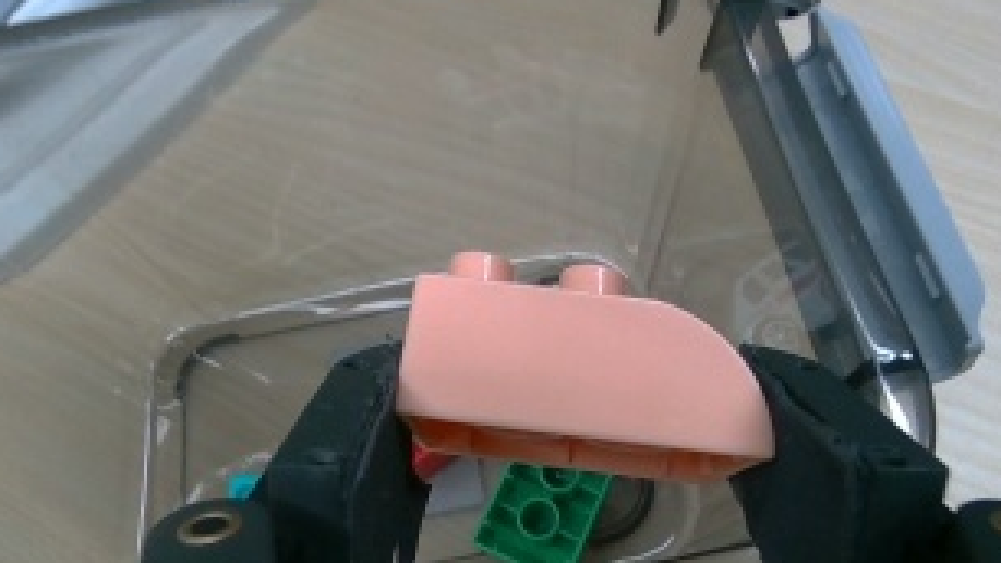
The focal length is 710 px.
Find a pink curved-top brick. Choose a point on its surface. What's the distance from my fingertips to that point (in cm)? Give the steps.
Where the fingertips would meet: at (568, 391), depth: about 11.2 cm
Pink curved-top brick: at (574, 374), depth: about 9.5 cm
Forward = object depth - fingertip depth = 9.5 - 11.2 = -1.7 cm
Right of the fingertips: about -0.1 cm
Down from the fingertips: about -0.3 cm
Straight-line distance = sqrt(forward^2 + right^2 + down^2) = sqrt((-1.7)^2 + (-0.1)^2 + (-0.3)^2) = 1.7 cm
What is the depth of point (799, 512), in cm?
8.2
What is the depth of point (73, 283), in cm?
30.2
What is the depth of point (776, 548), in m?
0.09
